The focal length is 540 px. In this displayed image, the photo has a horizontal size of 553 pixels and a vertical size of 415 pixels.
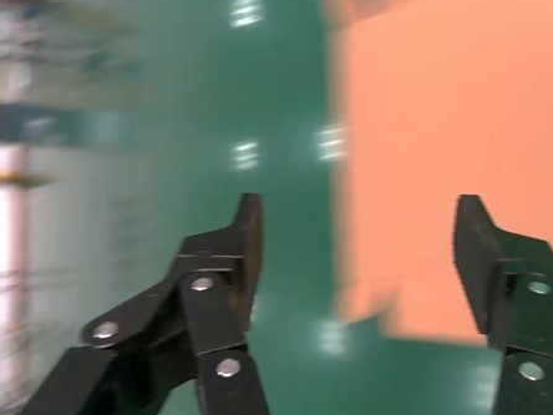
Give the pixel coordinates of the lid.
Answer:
(471, 117)

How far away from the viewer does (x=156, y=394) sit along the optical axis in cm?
11.3

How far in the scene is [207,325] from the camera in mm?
105

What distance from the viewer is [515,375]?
8.8 centimetres

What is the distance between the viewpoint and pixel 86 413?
90mm

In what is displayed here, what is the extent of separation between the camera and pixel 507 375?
0.288 ft

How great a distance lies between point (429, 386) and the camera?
51.4 cm

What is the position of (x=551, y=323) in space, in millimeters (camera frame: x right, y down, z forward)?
(53, 22, 99)

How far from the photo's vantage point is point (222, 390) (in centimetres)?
9.0

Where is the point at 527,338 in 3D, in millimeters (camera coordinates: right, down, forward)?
(46, 24, 96)

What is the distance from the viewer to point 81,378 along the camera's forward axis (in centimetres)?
9.6
